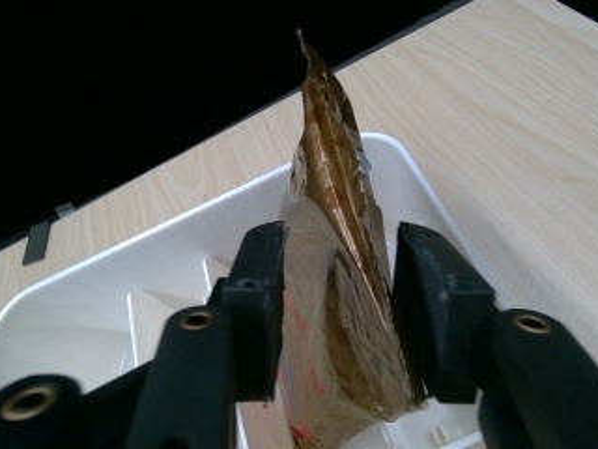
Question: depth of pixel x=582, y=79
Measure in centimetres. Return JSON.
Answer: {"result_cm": 30.0}

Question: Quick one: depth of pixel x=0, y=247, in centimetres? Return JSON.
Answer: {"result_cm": 114.1}

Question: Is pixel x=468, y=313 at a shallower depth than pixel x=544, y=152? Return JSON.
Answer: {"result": true}

